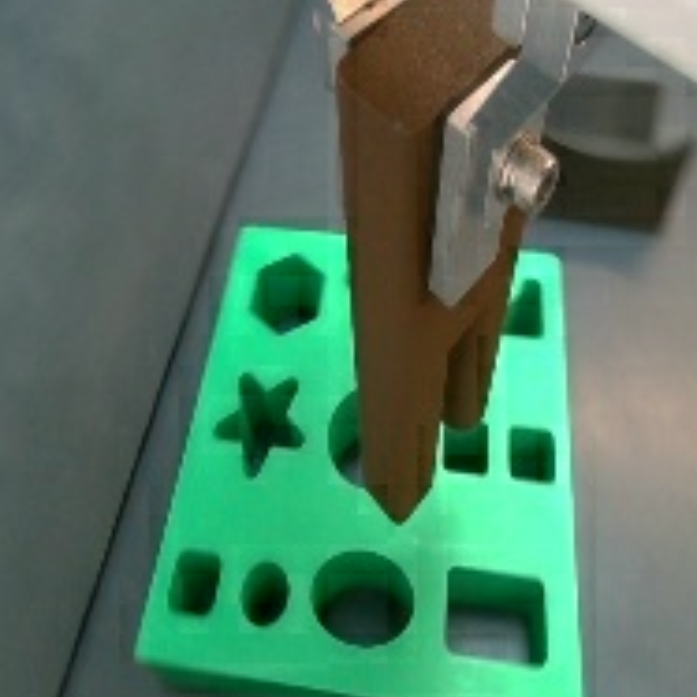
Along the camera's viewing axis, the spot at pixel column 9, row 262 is 14.8 in out.
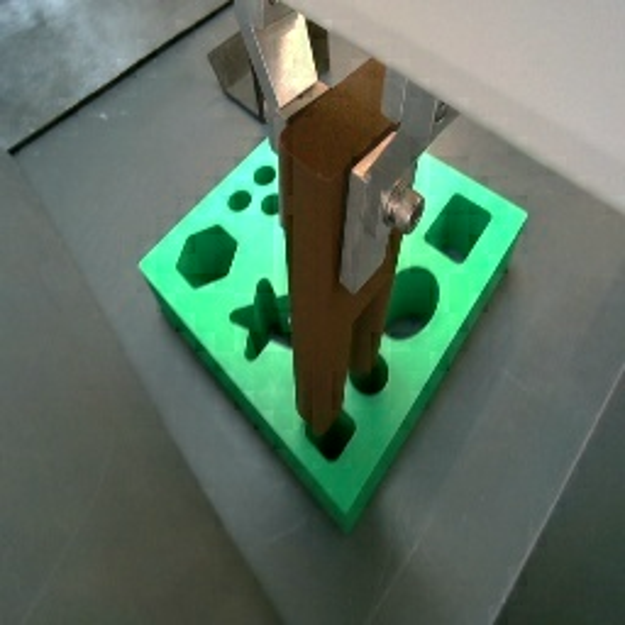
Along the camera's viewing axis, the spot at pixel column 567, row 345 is 12.1 in out.
